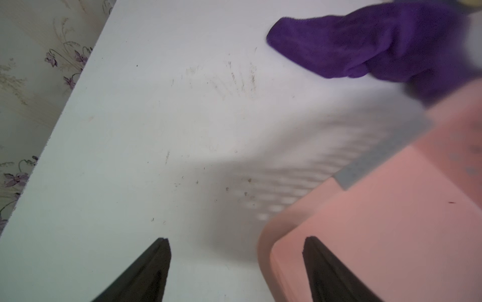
Is the purple microfibre cloth at pixel 400,42 on the gripper's right or left side?
Right!
In the picture from the camera on the wrist, what's the up/down difference between the purple microfibre cloth at pixel 400,42 and the gripper's direction line?
The purple microfibre cloth at pixel 400,42 is 10.4 cm up.
